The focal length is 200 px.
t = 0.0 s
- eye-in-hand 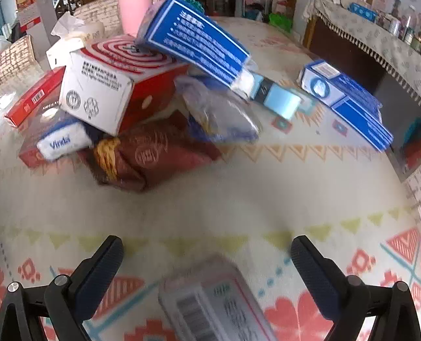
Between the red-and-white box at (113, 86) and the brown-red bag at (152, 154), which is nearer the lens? the red-and-white box
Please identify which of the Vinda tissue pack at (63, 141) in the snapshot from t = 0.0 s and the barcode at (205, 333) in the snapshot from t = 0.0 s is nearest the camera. the barcode
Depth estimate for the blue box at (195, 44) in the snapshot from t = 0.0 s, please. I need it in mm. 98 mm
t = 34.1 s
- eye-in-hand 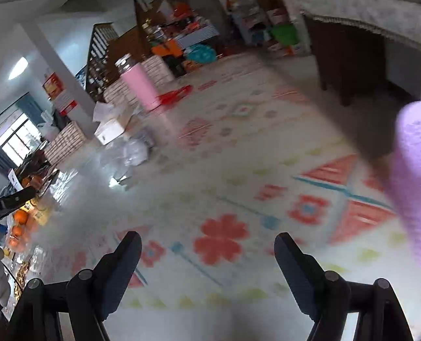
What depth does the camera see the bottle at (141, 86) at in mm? 505 mm
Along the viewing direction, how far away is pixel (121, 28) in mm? 3798 mm
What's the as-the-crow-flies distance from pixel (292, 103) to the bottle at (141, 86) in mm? 413 mm
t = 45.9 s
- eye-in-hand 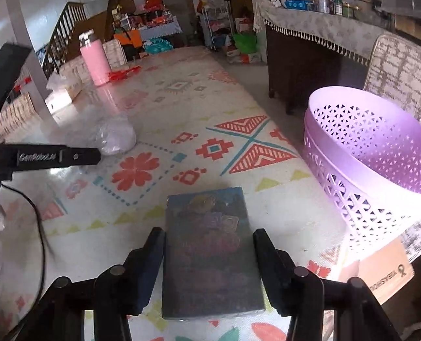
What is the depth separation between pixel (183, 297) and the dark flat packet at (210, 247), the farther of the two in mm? 21 mm
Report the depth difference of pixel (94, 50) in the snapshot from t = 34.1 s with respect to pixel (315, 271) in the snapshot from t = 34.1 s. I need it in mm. 3137 mm
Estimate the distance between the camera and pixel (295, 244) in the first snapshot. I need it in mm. 102 mm
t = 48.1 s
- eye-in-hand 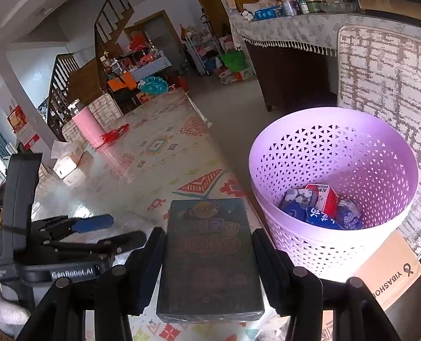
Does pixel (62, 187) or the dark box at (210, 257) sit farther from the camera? pixel (62, 187)
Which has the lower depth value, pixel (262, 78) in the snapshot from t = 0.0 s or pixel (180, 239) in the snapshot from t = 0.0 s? pixel (180, 239) in the snapshot from t = 0.0 s
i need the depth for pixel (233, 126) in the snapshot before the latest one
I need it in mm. 223 mm
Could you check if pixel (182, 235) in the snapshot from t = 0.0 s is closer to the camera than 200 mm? yes
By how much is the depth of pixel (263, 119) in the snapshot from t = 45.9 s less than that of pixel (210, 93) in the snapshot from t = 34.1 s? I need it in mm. 209 mm
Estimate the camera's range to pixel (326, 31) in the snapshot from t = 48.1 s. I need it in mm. 612 mm
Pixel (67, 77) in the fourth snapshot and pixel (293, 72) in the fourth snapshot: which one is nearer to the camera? pixel (293, 72) in the fourth snapshot
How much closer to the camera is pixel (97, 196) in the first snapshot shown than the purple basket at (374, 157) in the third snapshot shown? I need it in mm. 135 mm
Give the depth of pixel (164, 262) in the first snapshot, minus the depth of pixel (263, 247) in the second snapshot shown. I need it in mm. -47 mm
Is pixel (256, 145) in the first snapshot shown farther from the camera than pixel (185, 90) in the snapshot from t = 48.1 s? no
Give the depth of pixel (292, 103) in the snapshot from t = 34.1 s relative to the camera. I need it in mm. 274 mm
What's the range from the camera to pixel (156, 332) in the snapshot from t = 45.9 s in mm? 91 mm
